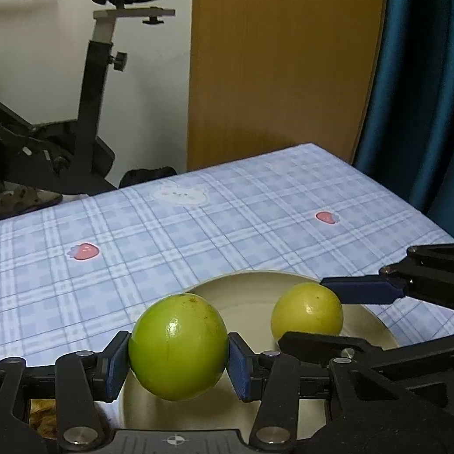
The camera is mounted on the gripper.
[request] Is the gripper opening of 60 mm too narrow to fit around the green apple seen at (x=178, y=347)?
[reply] No
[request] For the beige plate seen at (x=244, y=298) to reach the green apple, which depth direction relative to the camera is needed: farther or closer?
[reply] Closer
